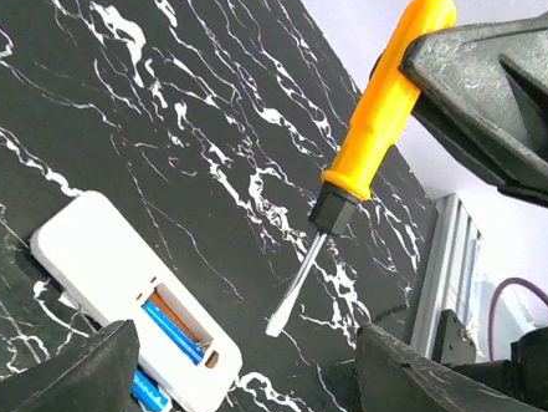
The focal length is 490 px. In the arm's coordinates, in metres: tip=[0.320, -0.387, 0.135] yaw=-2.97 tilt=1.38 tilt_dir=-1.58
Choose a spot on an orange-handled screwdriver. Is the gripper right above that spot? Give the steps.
Orange-handled screwdriver: pixel (389, 98)
Where the gripper would land: (69, 392)
Error right in the image ~ 0.023 m
Error up in the image ~ 0.078 m
Image right, in the arm's axes = (cos(yaw), sin(yaw)) = (cos(-2.97), sin(-2.97)) = (-0.985, -0.171)
Image up, in the arm's axes = (-sin(yaw), cos(yaw)) = (0.171, -0.985)
Move = error right * image right + error up * image up = 0.023 * (-0.985, -0.171) + 0.078 * (0.171, -0.985) = (-0.009, -0.081) m
Target = tip + move = (0.320, -0.387) + (-0.009, -0.081) = (0.311, -0.468) m
Distance to move = sqrt((-0.009)**2 + (-0.081)**2) = 0.081 m
Lined up (within 0.02 m)? 0.081 >= 0.02, so no
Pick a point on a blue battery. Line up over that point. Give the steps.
Blue battery: pixel (146, 391)
Where the gripper would land: (69, 392)
Error right in the image ~ 0.036 m
Error up in the image ~ 0.004 m
Image right, in the arm's axes = (cos(yaw), sin(yaw)) = (cos(-2.97), sin(-2.97)) = (-0.985, -0.171)
Image up, in the arm's axes = (-sin(yaw), cos(yaw)) = (0.171, -0.985)
Move = error right * image right + error up * image up = 0.036 * (-0.985, -0.171) + 0.004 * (0.171, -0.985) = (-0.035, -0.010) m
Target = tip + move = (0.320, -0.387) + (-0.035, -0.010) = (0.285, -0.397) m
Distance to move = sqrt((-0.035)**2 + (-0.010)**2) = 0.036 m
Lined up already (within 0.02 m)? 0.036 >= 0.02, so no
